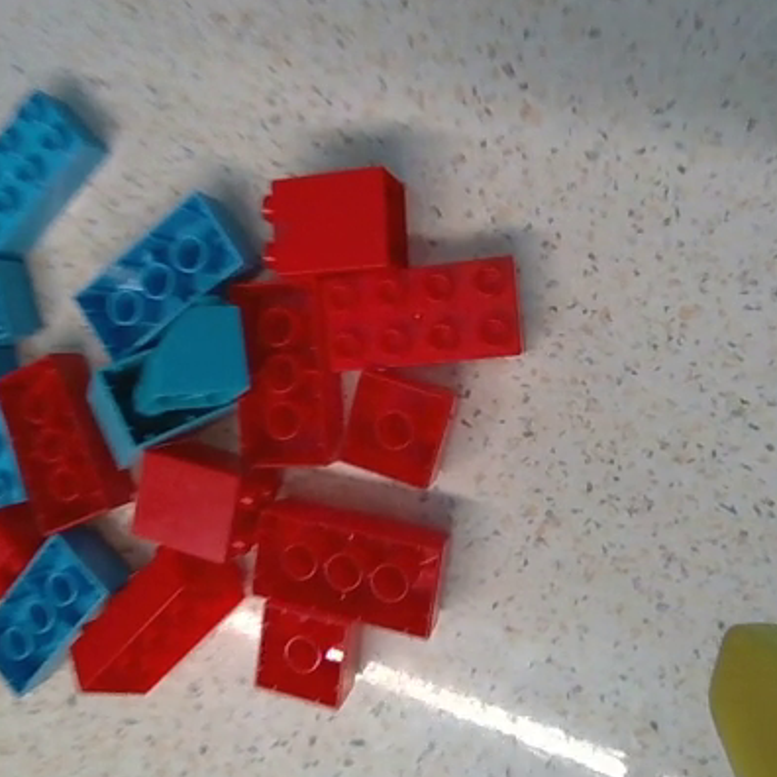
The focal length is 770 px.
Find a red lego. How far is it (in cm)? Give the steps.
Location: (444, 312)
Edge pixels: (325, 325), (518, 305)
Size in pixels = √((518 − 325)² + (325 − 305)²) = 194 px
Physical size ≈ 6.3 cm
Distance = focal length × physical size / size in pixels = 770 × 6.3 / 194 = 25.0 cm
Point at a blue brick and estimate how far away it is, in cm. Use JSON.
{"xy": [61, 591], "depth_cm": 30.0}
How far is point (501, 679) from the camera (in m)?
0.265
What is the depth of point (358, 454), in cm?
25.6
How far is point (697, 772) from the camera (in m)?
0.247
